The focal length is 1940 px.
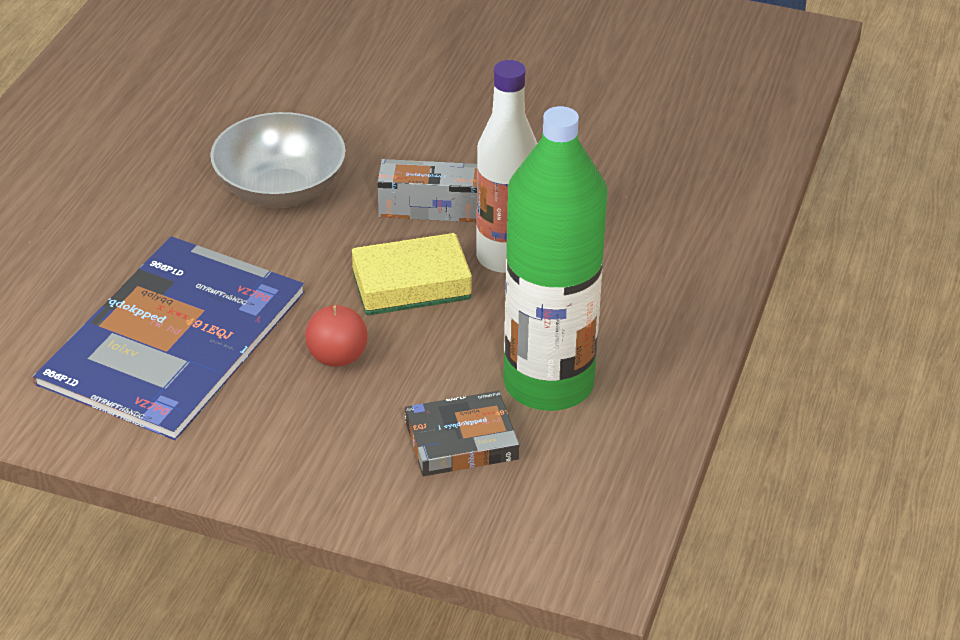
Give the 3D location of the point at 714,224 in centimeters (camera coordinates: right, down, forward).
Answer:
(24.7, -10.1, 204.3)

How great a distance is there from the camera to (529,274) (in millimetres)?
1730

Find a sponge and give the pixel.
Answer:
[411,274]

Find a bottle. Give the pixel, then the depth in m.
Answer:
(554, 269), 1.717 m

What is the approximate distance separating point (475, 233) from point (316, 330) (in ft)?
0.846

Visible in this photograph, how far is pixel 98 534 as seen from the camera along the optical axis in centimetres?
277.4

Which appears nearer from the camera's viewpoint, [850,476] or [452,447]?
[452,447]

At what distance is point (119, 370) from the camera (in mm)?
1853

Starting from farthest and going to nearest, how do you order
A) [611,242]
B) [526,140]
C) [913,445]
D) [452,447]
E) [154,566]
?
1. [913,445]
2. [154,566]
3. [611,242]
4. [526,140]
5. [452,447]

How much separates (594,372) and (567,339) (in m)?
0.083

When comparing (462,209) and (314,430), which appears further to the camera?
(462,209)

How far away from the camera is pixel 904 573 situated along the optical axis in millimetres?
2734

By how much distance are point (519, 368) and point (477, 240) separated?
21.5cm

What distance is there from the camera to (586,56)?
7.451 ft

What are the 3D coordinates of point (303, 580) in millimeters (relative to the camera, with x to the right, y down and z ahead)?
(-247, 365, 2714)

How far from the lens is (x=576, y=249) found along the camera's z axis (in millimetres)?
1705

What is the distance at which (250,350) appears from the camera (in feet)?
6.197

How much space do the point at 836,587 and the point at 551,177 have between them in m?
1.236

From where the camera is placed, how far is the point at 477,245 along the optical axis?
78.26 inches
